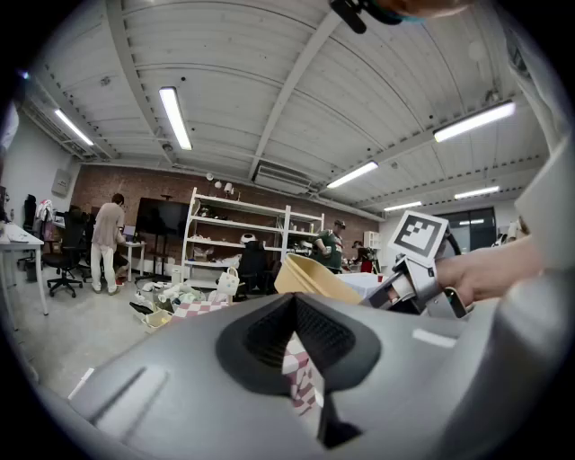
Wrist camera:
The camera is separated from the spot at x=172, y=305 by 1.0 m.
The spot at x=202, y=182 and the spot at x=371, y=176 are 4.0 m apart.
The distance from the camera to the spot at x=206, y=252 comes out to 2.3 m.
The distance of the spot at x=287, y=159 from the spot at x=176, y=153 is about 2.6 m.
